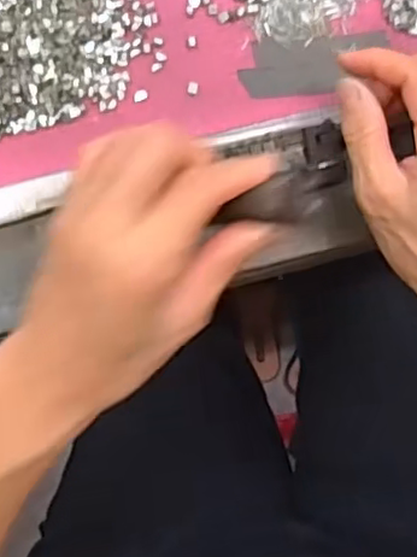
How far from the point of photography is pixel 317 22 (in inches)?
16.08

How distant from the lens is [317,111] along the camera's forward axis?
404mm

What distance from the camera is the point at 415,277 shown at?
0.367 m

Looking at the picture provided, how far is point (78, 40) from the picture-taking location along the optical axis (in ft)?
1.304

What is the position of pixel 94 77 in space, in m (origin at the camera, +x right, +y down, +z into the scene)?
(-0.065, -0.115, 0.400)

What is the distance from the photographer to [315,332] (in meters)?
0.606

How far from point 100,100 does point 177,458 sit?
0.927 ft

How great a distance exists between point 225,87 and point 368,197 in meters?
0.110

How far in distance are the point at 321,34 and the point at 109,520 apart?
367 millimetres

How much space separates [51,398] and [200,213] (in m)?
0.097

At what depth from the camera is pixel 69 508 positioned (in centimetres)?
57.8

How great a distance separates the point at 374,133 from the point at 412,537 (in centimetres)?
35.2

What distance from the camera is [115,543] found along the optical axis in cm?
53.8

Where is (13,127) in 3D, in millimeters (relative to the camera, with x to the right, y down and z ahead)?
(-110, -86, 398)

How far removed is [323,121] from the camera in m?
0.399

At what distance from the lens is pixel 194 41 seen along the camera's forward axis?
0.406 meters

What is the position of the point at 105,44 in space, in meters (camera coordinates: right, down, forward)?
(-0.059, -0.135, 0.400)
